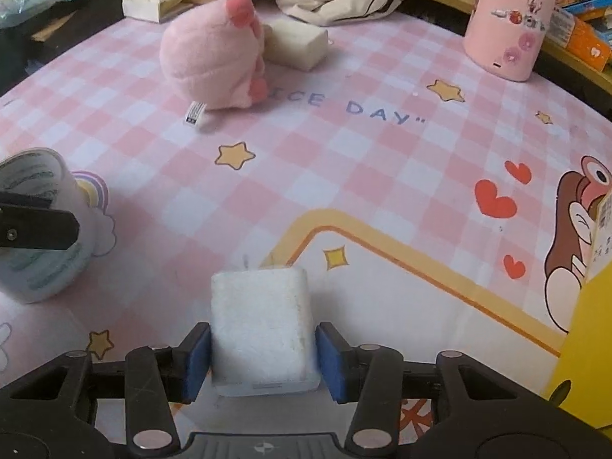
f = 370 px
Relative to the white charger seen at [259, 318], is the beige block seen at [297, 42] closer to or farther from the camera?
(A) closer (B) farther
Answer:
(B) farther
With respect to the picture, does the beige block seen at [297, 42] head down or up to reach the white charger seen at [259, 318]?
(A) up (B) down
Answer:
(B) down
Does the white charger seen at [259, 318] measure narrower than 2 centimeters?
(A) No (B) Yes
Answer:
(A) No
